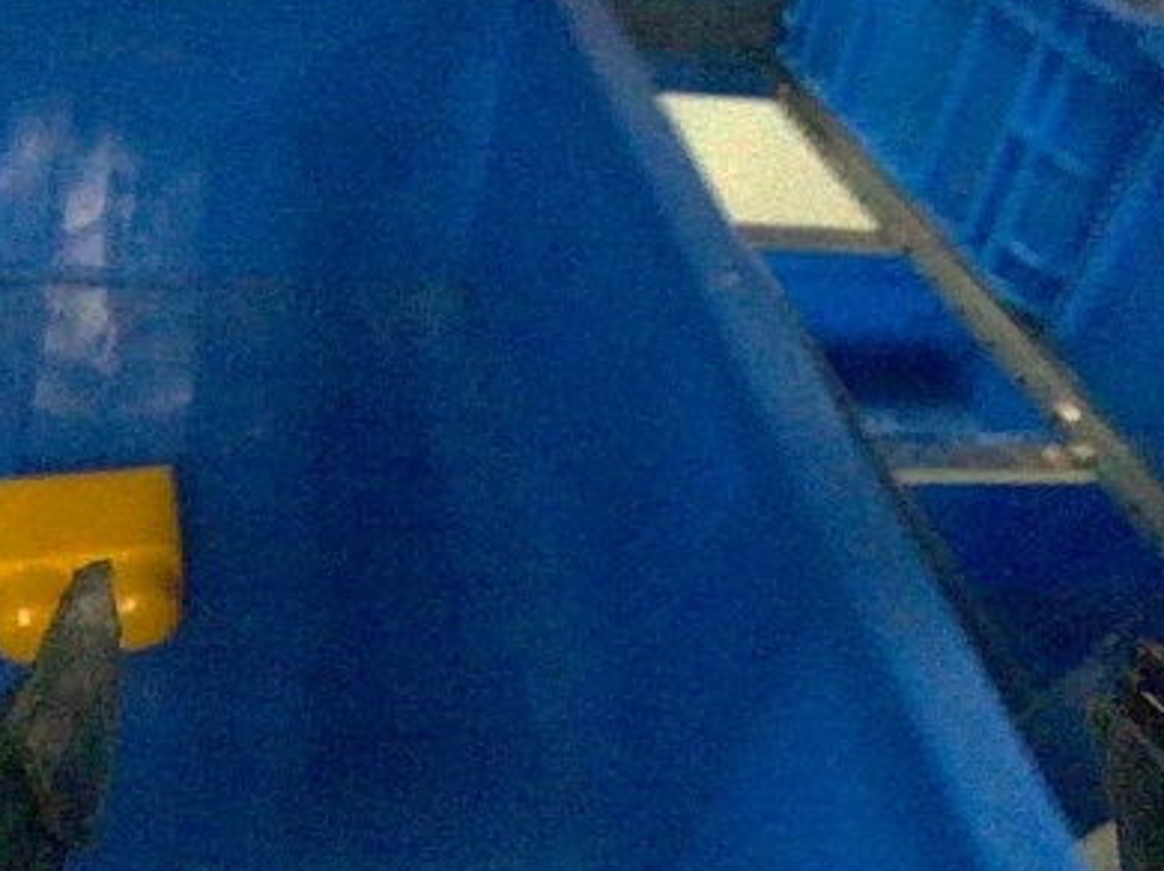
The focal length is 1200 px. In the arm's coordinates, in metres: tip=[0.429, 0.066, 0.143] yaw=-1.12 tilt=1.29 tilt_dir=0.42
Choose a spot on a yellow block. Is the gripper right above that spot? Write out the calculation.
Yellow block: pixel (52, 526)
Spot straight below the gripper: below the picture
Error right in the picture ≈ -0.124 m
Error up in the picture ≈ 0.189 m
Picture right, in the arm's axes = (cos(yaw), sin(yaw)) = (cos(-1.12), sin(-1.12)) = (0.436, -0.900)
Picture up, in the arm's axes = (-sin(yaw), cos(yaw)) = (0.900, 0.436)
Move = error right * picture right + error up * picture up = -0.124 * (0.436, -0.900) + 0.189 * (0.900, 0.436) = (0.116, 0.194) m
Target = tip + move = (0.429, 0.066) + (0.116, 0.194) = (0.545, 0.260) m
Distance to move = sqrt(0.116^2 + 0.194^2) = 0.226 m
Lined up (within 0.02 m)? 0.226 >= 0.02, so no
